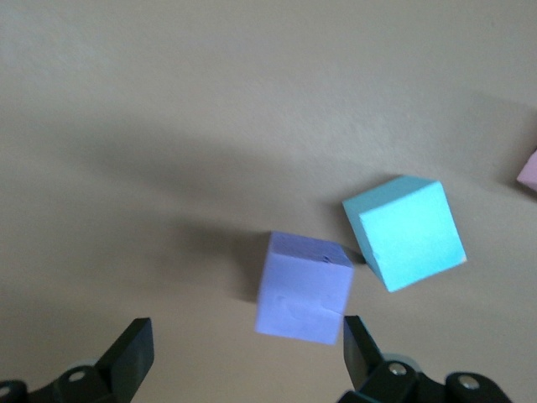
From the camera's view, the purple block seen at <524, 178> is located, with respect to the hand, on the right.
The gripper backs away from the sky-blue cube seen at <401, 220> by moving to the left.
